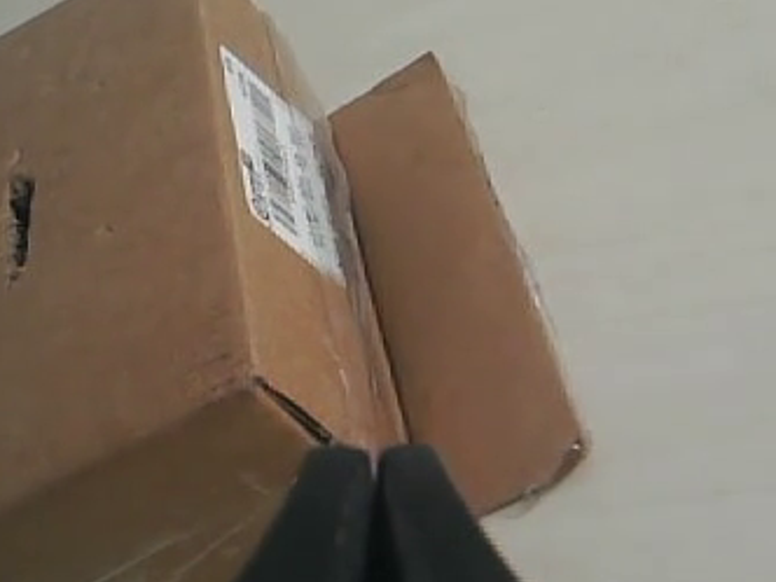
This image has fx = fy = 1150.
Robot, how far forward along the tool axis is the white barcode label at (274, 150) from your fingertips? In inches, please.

About 8.9 in along the axis.

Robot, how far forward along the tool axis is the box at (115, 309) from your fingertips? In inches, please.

About 6.5 in along the axis.

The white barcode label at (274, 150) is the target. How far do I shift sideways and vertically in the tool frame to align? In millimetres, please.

It's 25 mm left and 30 mm down in the gripper's frame.

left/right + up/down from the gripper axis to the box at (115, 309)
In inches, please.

To line the gripper up with the box at (115, 309) in its own frame, it should move 2.4 in left and 2.1 in down.

